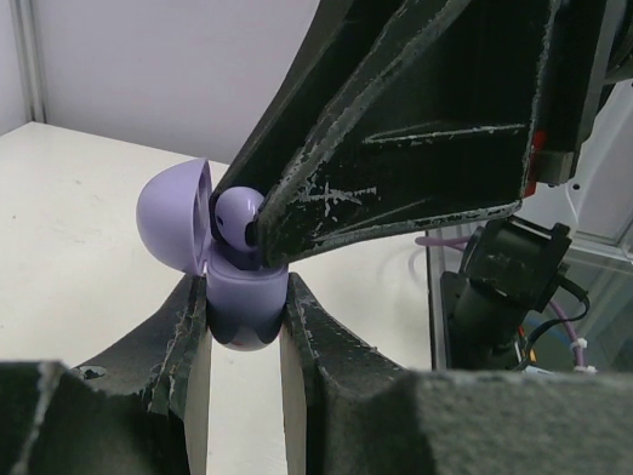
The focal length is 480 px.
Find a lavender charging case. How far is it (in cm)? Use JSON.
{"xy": [245, 299], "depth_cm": 11.1}
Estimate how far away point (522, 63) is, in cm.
11.7
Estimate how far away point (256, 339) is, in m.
0.118
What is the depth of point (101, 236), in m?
0.585
